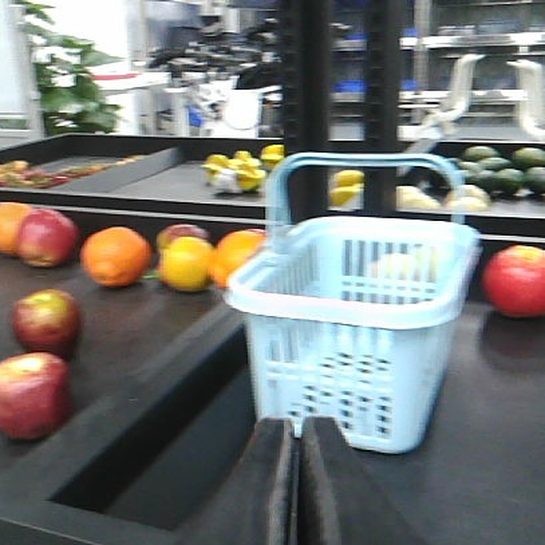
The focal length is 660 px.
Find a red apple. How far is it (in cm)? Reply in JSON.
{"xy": [26, 387], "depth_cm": 60.4}
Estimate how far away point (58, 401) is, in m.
0.626
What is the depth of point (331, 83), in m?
1.044
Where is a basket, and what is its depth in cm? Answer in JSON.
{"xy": [376, 368], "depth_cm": 54.7}
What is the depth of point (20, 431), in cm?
61.1
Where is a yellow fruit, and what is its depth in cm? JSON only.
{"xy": [184, 264], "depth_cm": 95.3}
